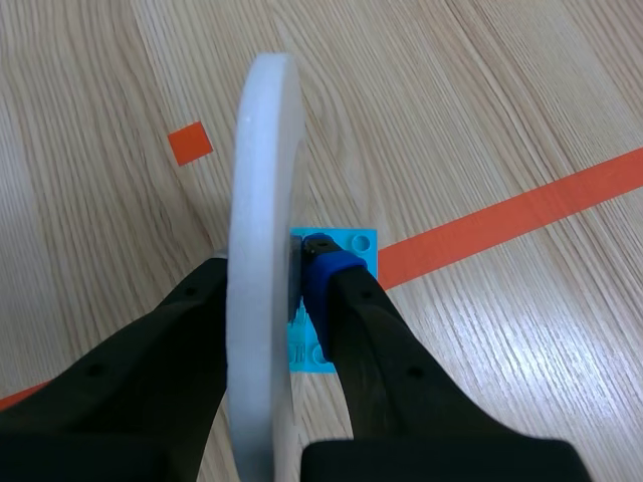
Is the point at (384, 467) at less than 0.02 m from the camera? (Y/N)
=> N.
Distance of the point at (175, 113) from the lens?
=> It's about 0.217 m away.
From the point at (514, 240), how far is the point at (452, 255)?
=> Roughly 0.035 m in a straight line.
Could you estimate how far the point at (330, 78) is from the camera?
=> That's 0.224 m.
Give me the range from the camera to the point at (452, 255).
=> Roughly 0.203 m.
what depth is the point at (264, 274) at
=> Its depth is about 0.067 m.
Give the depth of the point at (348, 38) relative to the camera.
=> 0.230 m or so.
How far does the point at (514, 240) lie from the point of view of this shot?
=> Roughly 0.206 m from the viewpoint.
